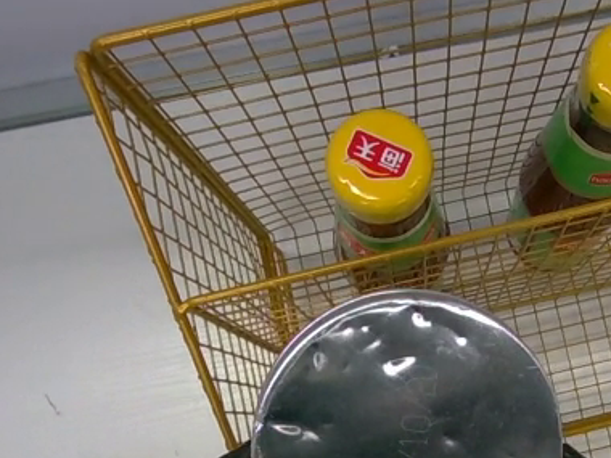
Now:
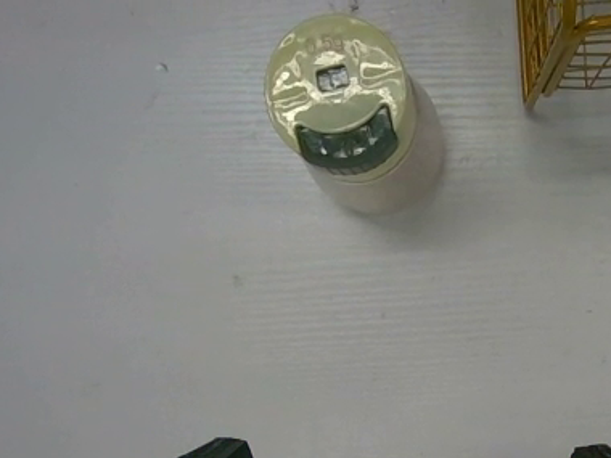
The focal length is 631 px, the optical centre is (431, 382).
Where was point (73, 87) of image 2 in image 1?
out of view
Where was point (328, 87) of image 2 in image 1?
out of view
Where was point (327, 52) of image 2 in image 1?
out of view
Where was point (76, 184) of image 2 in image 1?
out of view
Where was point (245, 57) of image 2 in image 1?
out of view
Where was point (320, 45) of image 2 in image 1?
out of view
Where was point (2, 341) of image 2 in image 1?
out of view
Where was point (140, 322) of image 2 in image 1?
out of view
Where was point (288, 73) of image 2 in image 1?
out of view
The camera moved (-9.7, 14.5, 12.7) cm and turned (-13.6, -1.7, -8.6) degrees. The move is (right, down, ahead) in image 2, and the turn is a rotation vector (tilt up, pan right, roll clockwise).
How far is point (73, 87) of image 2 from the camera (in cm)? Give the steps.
Match in image 1: out of view, so can't triangulate
Depth by eye ~ 30.3 cm
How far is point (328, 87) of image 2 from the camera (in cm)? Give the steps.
Match in image 1: out of view, so can't triangulate
Depth by eye ~ 19.9 cm
